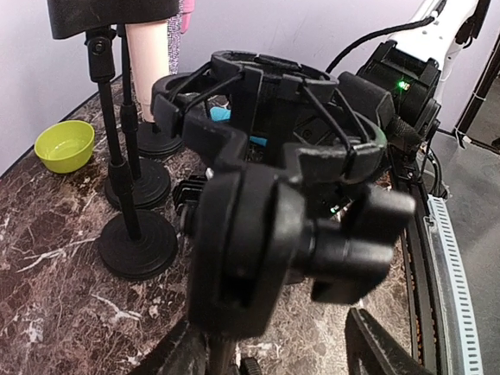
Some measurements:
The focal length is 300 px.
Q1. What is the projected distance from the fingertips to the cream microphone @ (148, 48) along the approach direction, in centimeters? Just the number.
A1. 16.0

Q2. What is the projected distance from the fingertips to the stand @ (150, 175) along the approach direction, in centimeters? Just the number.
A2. 33.8

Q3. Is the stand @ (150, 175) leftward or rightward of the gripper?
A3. left

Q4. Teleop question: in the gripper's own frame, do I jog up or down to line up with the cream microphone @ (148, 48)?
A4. up

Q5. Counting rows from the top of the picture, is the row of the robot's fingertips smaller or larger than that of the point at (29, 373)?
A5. smaller

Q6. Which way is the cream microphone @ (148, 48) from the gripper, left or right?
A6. left

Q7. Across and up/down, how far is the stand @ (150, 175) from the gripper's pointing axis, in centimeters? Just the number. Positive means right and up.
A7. [-19.2, -10.3]

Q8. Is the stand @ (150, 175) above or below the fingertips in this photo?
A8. above

